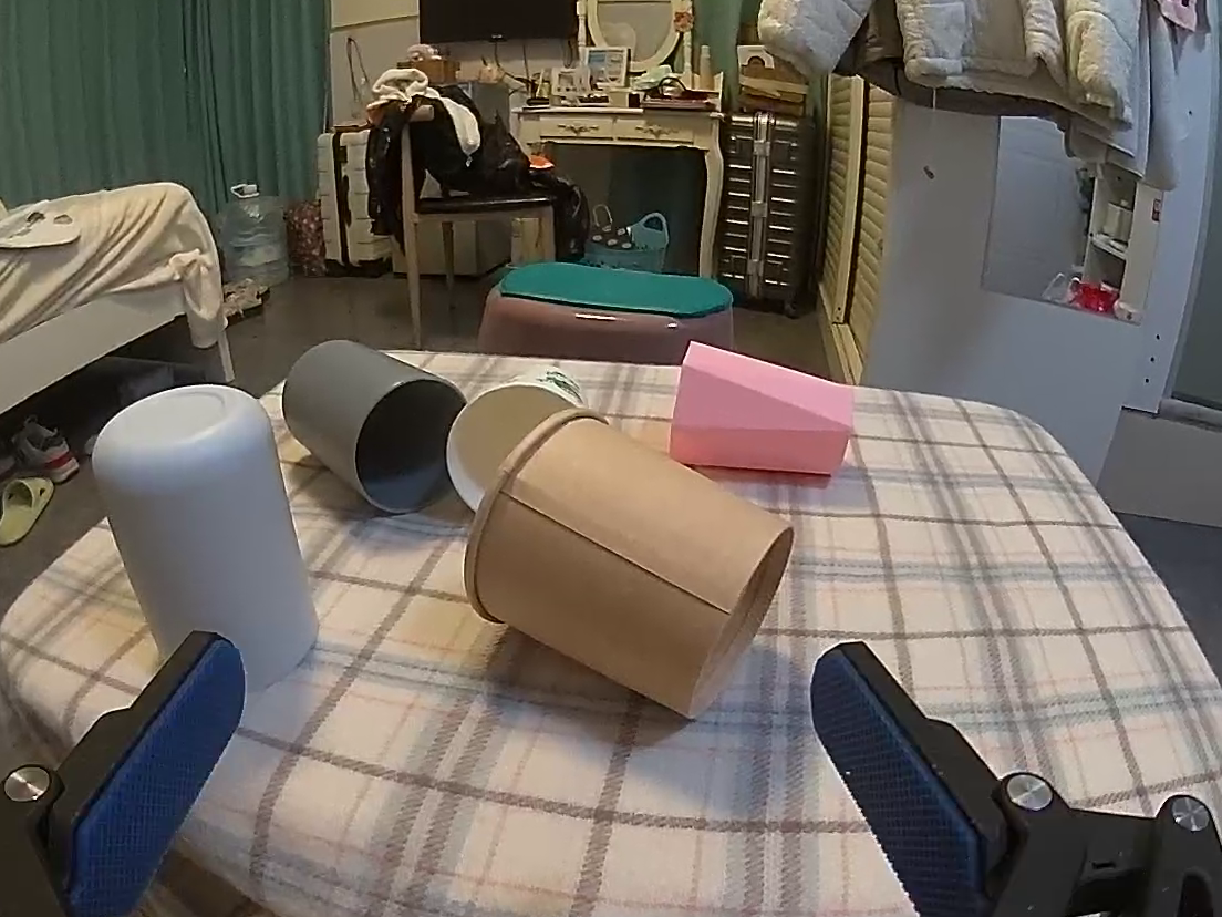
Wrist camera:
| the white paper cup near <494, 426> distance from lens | 31.5 cm |
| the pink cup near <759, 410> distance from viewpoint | 34.5 cm |
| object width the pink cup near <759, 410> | 6.0 cm |
